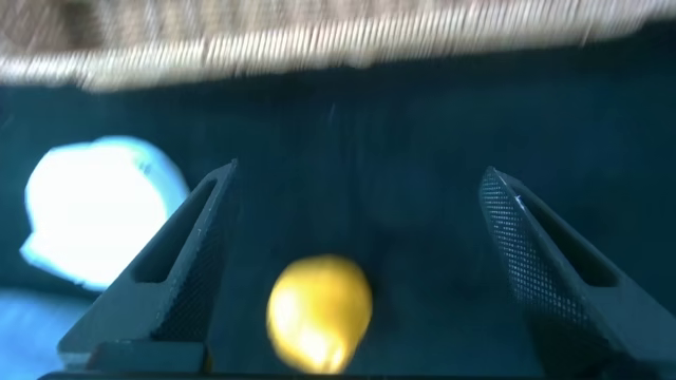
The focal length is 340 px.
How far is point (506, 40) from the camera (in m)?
0.220
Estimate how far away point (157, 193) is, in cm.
23.4
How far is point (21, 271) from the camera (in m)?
0.291
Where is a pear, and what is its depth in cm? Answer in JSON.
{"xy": [320, 310], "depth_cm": 21.4}
